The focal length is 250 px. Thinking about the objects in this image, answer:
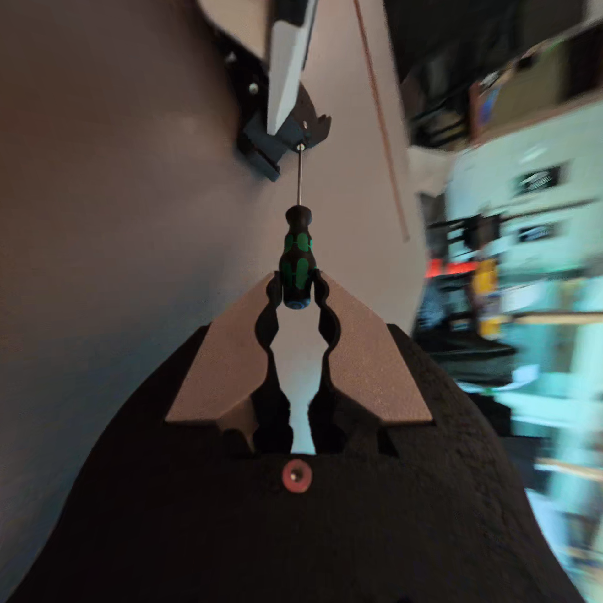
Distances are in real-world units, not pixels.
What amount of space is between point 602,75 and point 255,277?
756.4 cm

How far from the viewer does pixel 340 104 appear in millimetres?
311

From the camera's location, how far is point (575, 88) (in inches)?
175.27

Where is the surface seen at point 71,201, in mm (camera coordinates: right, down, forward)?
(-98, -42, 107)

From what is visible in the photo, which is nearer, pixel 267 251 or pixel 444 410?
pixel 444 410

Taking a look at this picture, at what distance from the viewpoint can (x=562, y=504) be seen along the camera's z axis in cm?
458.5

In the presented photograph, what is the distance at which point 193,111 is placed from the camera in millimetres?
154

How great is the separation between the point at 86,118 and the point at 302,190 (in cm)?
16.2

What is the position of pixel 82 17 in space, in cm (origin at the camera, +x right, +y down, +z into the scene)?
(-9.8, -12.8, 11.4)

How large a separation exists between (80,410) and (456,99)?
104.81 inches

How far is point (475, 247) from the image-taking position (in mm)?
3980

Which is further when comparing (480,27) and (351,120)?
(480,27)

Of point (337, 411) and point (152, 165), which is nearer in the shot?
point (337, 411)

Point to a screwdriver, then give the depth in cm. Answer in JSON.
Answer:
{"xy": [296, 261], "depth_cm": 13.6}

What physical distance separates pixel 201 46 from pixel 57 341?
0.191 metres

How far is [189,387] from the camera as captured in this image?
71 mm

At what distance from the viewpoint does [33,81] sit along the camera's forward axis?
100 mm

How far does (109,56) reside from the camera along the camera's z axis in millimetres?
121
